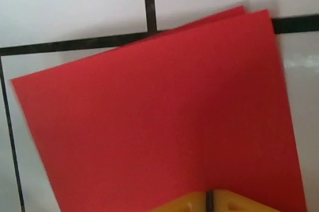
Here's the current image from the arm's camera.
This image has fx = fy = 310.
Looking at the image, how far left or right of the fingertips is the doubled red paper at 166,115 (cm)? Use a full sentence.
In the left-right direction, the doubled red paper at 166,115 is displaced from the claw by 1.3 cm left.

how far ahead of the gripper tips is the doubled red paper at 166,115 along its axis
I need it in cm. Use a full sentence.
The gripper's remaining advance to be level with the doubled red paper at 166,115 is 1.0 cm.

